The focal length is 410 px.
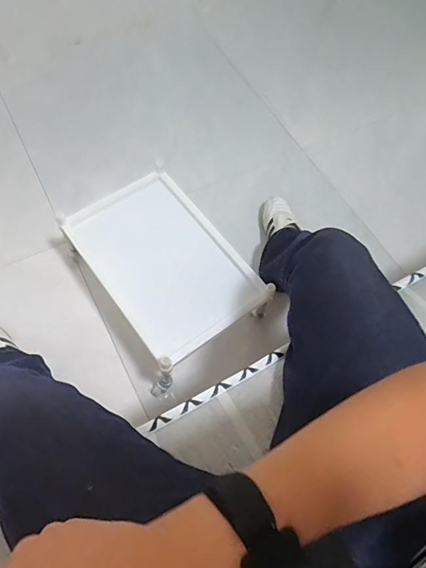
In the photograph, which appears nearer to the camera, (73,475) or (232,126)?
(73,475)

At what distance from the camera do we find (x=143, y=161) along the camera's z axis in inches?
49.06

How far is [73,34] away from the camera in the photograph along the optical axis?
148.8cm

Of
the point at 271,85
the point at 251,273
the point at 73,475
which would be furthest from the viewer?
the point at 271,85

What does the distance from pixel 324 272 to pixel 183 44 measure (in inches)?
53.49

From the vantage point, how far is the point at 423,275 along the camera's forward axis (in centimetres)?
66.4

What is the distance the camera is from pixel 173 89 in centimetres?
139.0

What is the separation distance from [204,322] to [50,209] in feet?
1.846

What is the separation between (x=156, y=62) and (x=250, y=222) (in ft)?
2.400

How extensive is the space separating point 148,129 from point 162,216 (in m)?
0.465

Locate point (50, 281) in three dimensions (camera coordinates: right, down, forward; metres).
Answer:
(-0.409, -0.007, 1.019)

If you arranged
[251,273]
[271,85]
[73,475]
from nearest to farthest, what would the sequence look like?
[73,475]
[251,273]
[271,85]

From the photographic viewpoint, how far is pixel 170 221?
97.7 centimetres

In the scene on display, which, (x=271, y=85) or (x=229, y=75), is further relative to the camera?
(x=271, y=85)

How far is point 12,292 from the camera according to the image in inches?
39.23

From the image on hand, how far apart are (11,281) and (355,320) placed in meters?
0.856

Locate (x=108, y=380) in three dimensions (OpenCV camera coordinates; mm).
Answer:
(-238, 220, 924)

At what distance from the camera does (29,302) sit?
98.6 cm

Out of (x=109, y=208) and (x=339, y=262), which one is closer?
(x=339, y=262)

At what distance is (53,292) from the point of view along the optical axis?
1.004 metres

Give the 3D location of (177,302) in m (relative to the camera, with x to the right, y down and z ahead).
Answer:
(-0.083, 0.042, 0.944)

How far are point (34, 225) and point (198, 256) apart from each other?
0.487 m

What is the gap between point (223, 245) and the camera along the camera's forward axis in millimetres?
940
